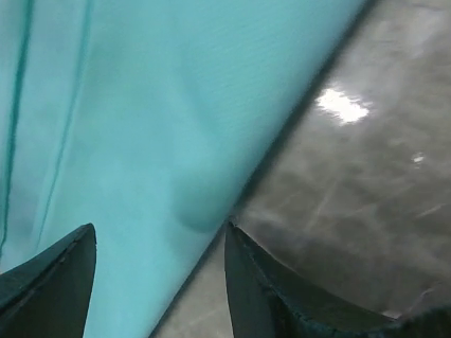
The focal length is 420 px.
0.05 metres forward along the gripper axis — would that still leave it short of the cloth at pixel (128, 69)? Yep
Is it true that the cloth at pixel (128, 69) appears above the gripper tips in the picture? Yep
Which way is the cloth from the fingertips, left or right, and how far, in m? Left: 0.014 metres
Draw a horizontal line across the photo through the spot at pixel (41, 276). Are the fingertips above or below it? Above
